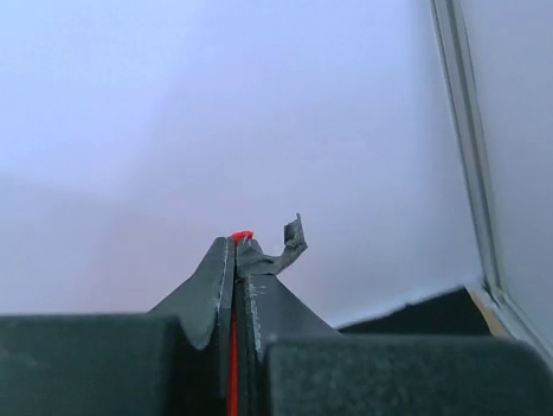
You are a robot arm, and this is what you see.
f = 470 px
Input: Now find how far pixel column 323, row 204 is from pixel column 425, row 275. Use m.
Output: approx. 0.256 meters
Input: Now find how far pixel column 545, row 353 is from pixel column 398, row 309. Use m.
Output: approx. 0.244 meters
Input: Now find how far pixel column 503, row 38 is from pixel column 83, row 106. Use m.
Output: approx. 0.558 meters
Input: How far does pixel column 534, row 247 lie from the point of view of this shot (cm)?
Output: approx. 66.5 centimeters
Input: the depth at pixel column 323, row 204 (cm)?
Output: approx. 77.9 centimeters
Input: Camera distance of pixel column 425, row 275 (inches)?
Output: approx. 34.6 inches
